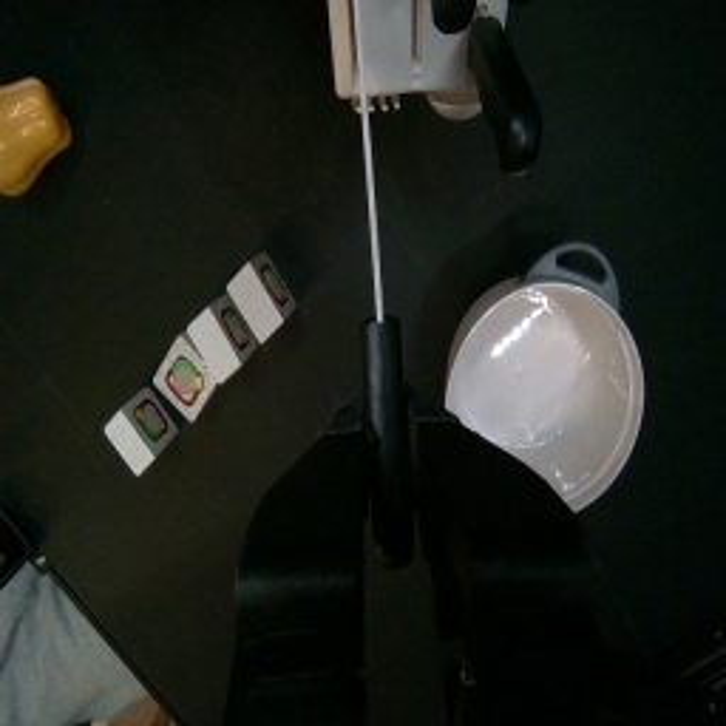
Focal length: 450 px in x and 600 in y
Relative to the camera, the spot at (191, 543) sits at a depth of 379 millimeters.
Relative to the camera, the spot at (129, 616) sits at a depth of 406 millimeters.
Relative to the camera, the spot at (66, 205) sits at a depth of 321 millimeters.
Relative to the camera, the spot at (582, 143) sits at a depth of 280 millimeters.
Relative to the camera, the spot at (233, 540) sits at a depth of 374 millimeters.
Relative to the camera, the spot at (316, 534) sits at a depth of 76 millimeters.
